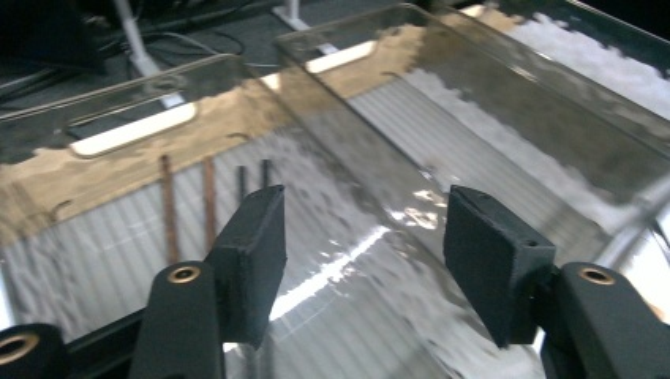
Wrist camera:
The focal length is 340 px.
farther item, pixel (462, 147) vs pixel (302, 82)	Pixel (462, 147).
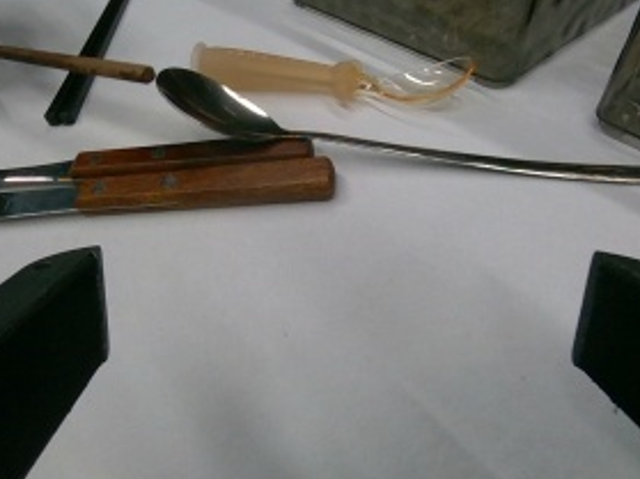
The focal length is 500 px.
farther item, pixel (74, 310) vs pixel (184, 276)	Pixel (184, 276).
